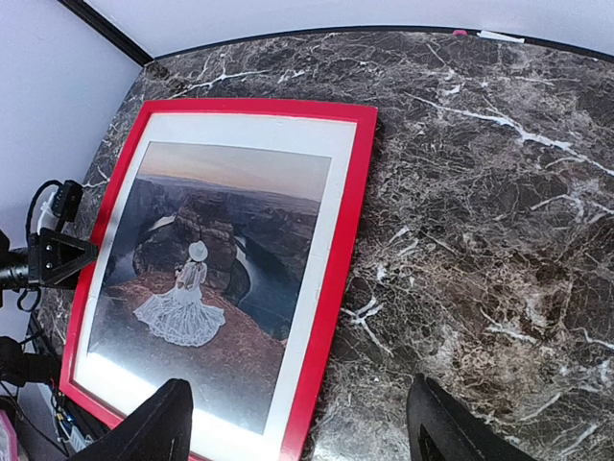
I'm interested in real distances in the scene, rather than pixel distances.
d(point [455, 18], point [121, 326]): 0.596m
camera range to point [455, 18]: 0.344m
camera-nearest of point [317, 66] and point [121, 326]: point [121, 326]
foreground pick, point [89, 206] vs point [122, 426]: point [122, 426]
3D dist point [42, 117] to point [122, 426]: 0.815m
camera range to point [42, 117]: 0.573m
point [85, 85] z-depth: 0.641m
